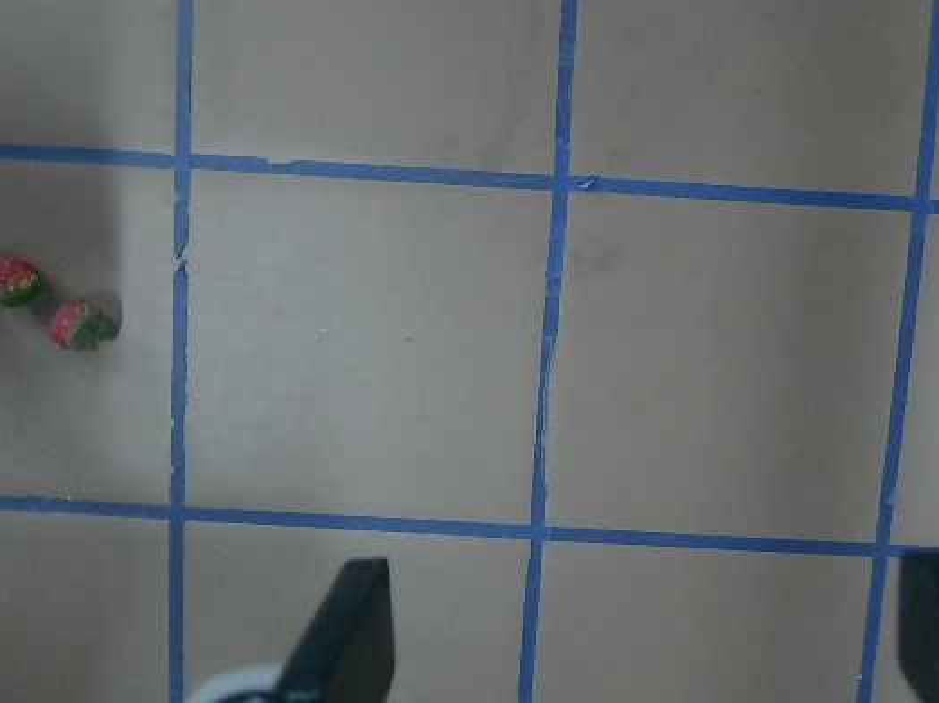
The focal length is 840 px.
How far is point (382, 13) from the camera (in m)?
0.53
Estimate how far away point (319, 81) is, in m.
0.53
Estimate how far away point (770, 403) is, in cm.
56.1
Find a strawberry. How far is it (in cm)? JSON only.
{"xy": [80, 324], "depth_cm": 52.3}
